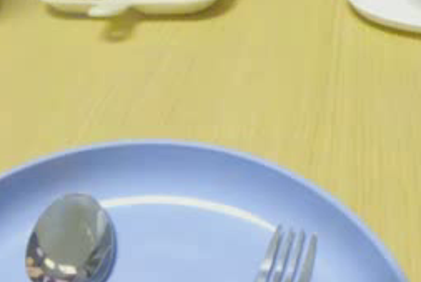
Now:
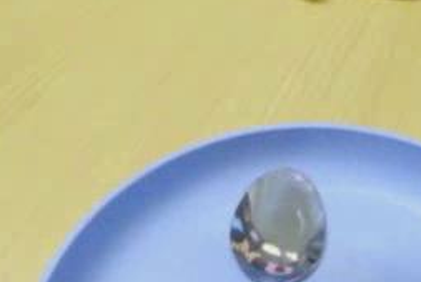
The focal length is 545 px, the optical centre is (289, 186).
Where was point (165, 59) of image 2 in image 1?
out of view
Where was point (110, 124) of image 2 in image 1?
out of view
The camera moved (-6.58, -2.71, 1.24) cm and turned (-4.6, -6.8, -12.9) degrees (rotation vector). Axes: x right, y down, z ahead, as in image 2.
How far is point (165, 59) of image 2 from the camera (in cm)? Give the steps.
In image 1: out of view, so can't triangulate
Depth by eye ≈ 30.2 cm
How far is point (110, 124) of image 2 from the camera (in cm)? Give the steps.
In image 1: out of view, so can't triangulate
Depth by eye ≈ 26.7 cm
